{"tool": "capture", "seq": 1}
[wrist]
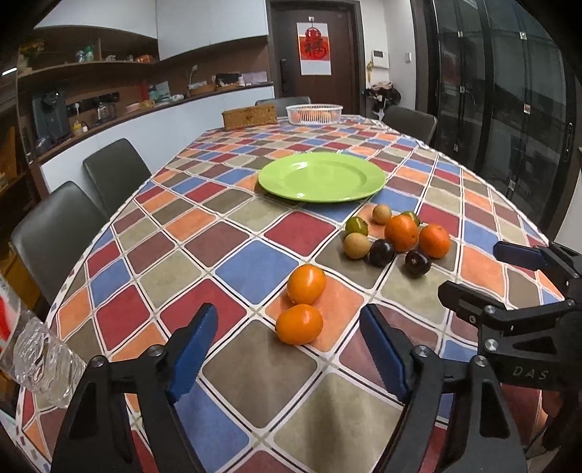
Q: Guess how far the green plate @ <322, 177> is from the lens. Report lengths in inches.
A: I'd estimate 15.1 inches.
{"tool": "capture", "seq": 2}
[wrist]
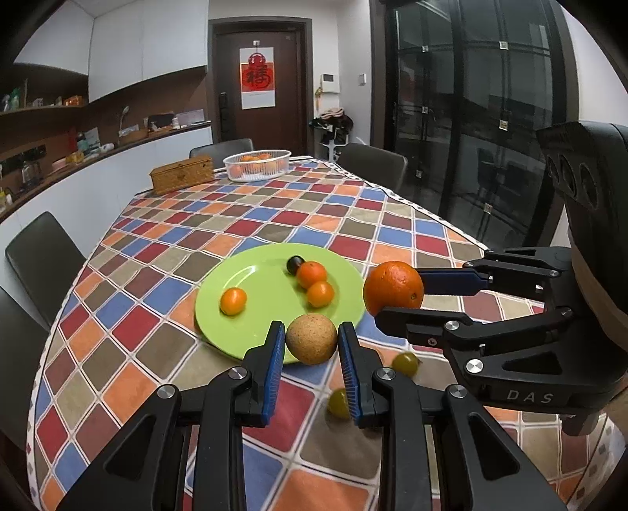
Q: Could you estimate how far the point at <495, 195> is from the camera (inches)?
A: Its depth is about 40.1 inches.
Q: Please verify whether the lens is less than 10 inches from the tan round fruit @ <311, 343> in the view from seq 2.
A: Yep.
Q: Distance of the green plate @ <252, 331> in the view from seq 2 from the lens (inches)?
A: About 10.5 inches.
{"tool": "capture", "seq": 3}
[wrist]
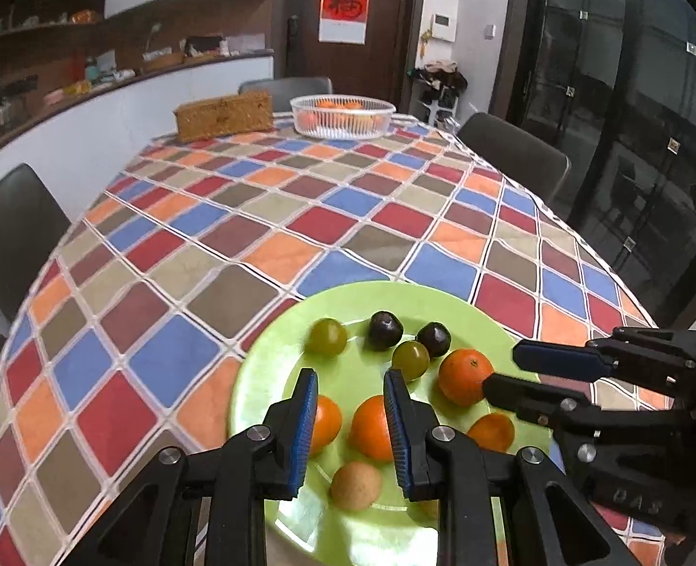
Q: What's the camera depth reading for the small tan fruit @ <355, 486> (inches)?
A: Approximately 5.1 inches.
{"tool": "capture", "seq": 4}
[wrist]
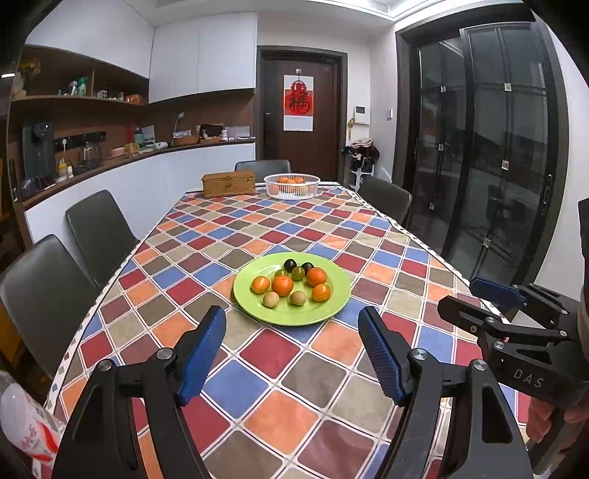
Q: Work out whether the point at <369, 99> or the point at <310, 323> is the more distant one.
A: The point at <369, 99> is the more distant one.
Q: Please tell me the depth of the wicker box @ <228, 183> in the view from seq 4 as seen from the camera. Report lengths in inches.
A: Close to 39.5 inches.
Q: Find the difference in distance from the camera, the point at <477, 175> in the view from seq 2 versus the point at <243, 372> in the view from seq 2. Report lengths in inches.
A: My estimate is 39.9 inches.
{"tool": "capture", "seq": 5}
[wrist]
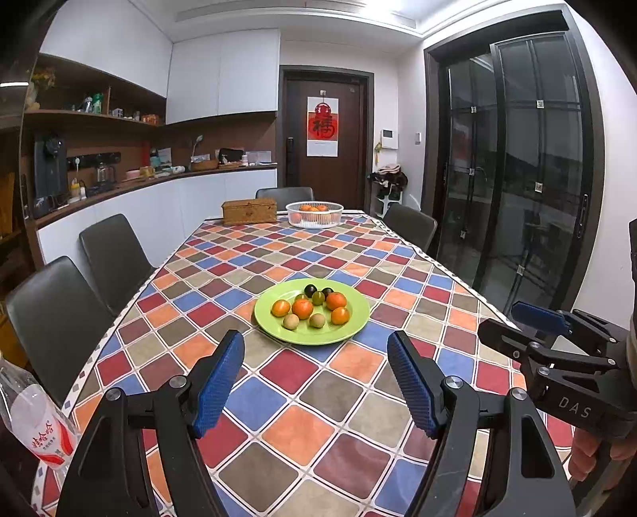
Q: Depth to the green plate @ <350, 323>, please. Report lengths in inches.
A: 16.8 inches, roughly.
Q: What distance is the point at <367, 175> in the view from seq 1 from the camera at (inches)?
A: Approximately 14.3 inches.
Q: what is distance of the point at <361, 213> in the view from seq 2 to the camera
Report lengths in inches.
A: 21.4 inches.
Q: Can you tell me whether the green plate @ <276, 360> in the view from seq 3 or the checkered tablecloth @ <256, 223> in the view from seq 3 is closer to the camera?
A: The green plate is closest.
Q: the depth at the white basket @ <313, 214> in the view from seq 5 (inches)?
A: Somewhere near 39.7 inches.
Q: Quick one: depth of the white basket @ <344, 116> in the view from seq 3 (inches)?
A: Somewhere near 23.2 inches.
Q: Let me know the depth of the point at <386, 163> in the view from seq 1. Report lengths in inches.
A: 17.6 inches or so.
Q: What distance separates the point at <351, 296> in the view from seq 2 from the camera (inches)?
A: That's 11.7 inches.
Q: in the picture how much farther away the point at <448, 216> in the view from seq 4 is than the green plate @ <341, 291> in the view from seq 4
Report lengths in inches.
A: Close to 39.6 inches.
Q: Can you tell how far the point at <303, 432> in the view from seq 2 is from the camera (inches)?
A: About 7.0 inches from the camera.
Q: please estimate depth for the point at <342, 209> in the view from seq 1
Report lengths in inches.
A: I'd say 12.0 inches.
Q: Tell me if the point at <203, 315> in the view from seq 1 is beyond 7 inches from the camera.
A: Nope.
